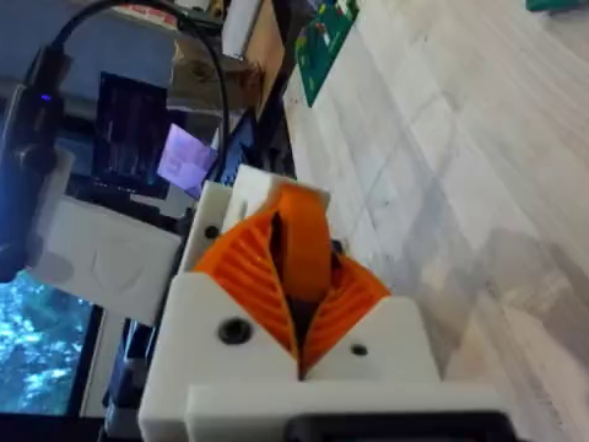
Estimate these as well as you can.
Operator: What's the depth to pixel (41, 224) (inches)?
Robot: 10.9 in
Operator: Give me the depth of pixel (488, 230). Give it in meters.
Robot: 0.302 m
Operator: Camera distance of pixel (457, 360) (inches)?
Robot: 12.0 in
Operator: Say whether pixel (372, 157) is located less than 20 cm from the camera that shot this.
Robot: no
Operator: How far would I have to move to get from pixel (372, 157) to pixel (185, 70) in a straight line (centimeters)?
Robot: 107.2 cm
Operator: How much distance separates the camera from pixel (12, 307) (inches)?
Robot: 99.2 in
